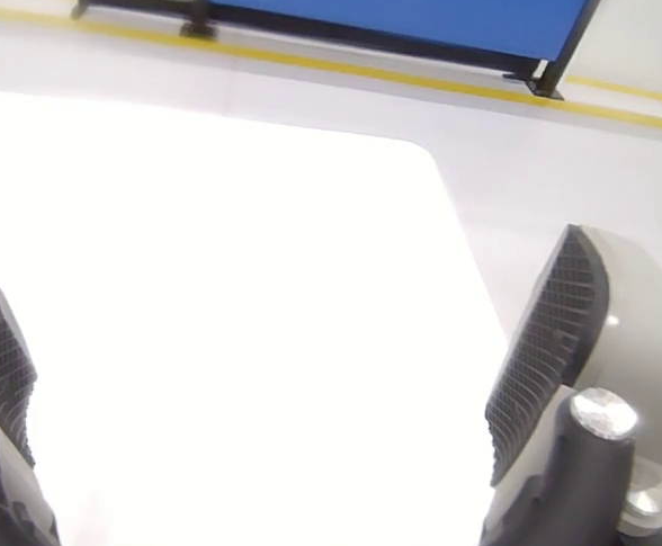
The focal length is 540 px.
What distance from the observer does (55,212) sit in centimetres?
38.6

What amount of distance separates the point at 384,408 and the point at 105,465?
0.16m

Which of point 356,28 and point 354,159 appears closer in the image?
point 354,159

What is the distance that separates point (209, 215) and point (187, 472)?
207mm

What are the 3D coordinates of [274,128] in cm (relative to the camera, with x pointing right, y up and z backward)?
(-5.7, 14.0, -52.4)

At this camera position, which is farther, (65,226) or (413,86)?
(413,86)

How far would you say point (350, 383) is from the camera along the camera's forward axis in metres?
0.34

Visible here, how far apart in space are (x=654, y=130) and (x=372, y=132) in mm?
1312

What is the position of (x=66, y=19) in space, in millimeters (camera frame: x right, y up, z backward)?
(-1019, 975, -1948)

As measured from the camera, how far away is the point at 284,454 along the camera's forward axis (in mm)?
295

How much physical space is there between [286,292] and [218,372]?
0.08m

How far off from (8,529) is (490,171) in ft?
6.21

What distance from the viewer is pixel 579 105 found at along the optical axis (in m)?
2.32

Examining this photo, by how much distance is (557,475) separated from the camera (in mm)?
78

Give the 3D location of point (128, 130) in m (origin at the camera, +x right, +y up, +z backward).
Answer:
(-0.187, 0.130, -0.478)

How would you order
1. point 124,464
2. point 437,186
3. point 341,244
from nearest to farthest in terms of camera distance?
1. point 124,464
2. point 341,244
3. point 437,186

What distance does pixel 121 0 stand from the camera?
197.6 centimetres

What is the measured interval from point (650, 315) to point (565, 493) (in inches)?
1.36

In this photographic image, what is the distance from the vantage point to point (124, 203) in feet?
1.34

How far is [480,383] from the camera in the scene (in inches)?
14.04

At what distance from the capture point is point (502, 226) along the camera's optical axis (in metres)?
1.65

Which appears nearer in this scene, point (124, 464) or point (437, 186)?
point (124, 464)

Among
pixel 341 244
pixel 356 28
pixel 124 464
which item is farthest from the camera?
pixel 356 28
